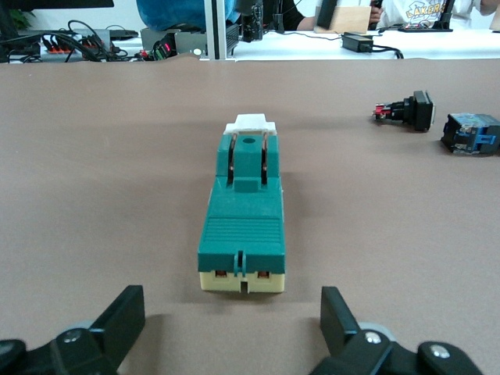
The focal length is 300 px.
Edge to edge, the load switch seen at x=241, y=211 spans 4.2 cm.
